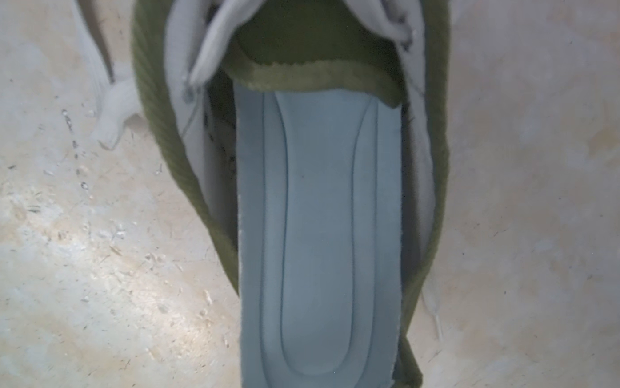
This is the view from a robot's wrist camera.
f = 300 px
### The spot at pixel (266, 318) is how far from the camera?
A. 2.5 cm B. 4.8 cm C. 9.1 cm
C

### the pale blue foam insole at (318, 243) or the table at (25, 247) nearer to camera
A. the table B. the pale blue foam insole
B

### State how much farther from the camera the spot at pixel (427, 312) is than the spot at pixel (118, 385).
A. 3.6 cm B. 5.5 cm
A

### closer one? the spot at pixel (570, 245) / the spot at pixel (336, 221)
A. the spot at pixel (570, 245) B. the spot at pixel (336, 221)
B

